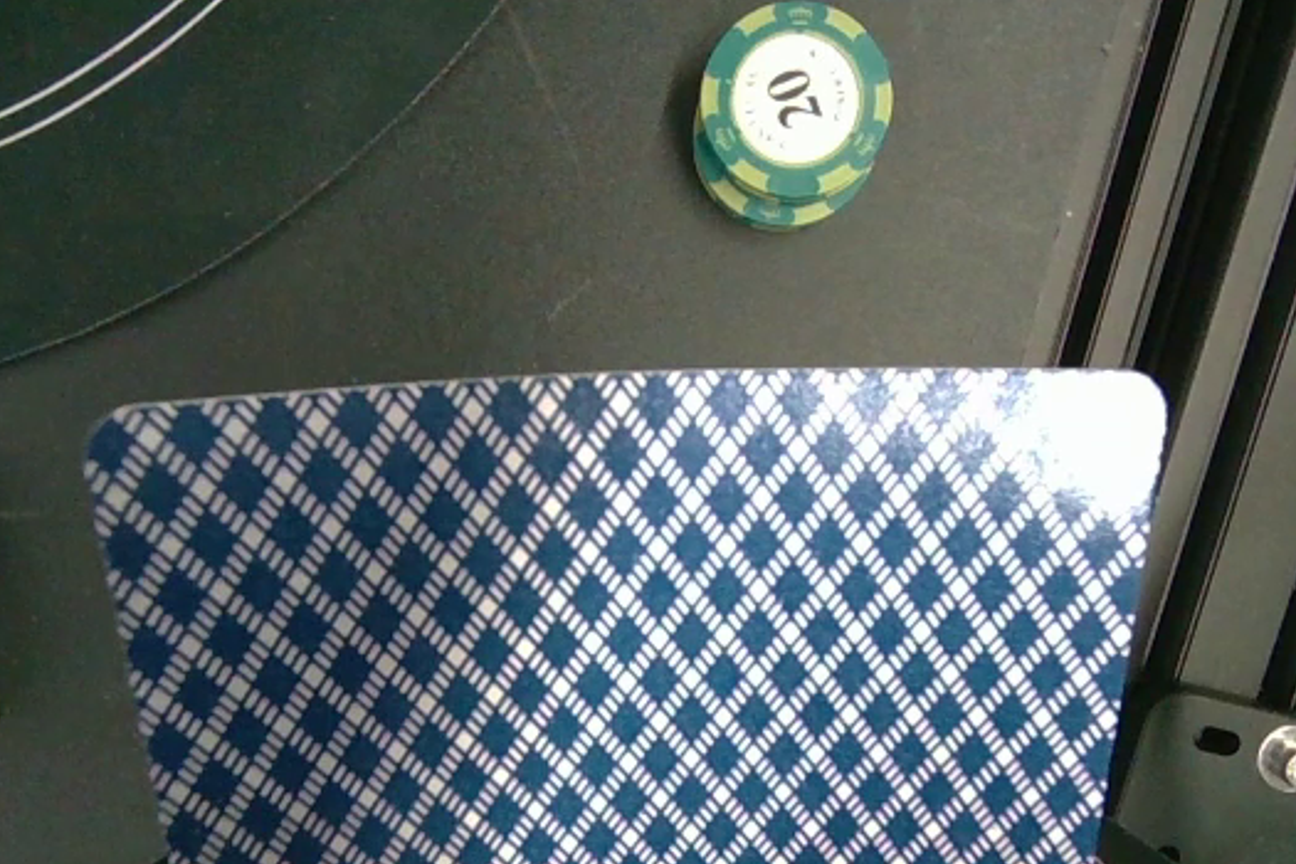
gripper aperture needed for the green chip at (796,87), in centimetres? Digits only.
3.9
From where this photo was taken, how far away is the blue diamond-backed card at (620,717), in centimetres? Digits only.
6.9
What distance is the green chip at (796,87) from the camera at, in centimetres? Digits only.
20.0
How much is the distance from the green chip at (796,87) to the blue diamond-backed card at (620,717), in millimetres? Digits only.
167
